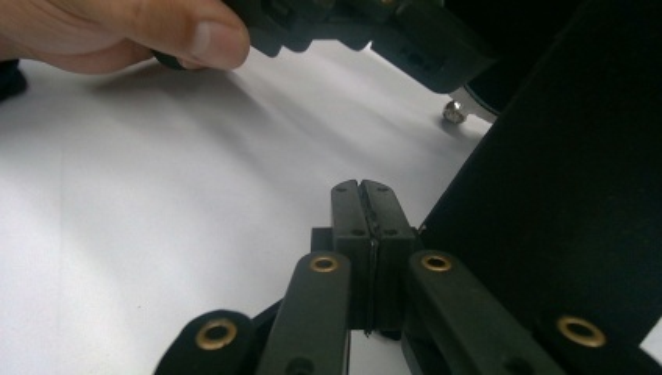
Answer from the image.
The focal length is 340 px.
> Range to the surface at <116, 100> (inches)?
6.7 inches
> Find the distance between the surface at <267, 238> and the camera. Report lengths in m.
0.130 metres
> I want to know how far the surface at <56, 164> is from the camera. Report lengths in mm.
145 millimetres
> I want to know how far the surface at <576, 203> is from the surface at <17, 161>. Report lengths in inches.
8.2 inches
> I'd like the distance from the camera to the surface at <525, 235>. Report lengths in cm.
7.6 centimetres
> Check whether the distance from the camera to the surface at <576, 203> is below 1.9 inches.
no
